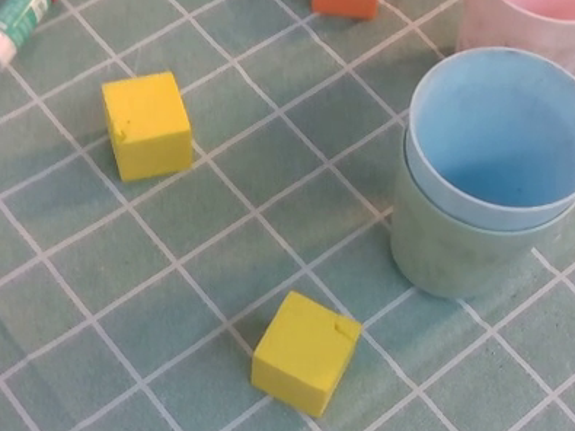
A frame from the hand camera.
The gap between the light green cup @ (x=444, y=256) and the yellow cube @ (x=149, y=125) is 10.1cm.
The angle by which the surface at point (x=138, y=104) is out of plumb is 88°.
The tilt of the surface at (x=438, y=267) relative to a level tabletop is 83°.
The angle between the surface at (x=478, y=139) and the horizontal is 83°.
